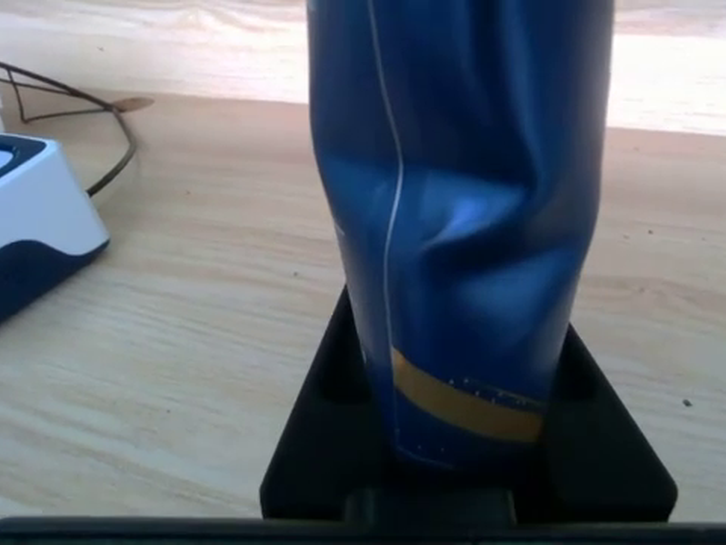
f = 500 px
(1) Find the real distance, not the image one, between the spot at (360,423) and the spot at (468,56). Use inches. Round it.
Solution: Looks like 2in.
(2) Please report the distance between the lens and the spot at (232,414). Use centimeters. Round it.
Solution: It's roughly 21cm from the lens.
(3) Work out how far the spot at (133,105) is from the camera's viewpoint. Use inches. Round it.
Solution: Estimated at 22in.
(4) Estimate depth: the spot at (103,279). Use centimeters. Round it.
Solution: It's about 29cm away.
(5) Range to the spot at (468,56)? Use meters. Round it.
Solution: Looks like 0.04m.
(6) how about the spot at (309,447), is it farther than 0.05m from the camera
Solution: Yes.
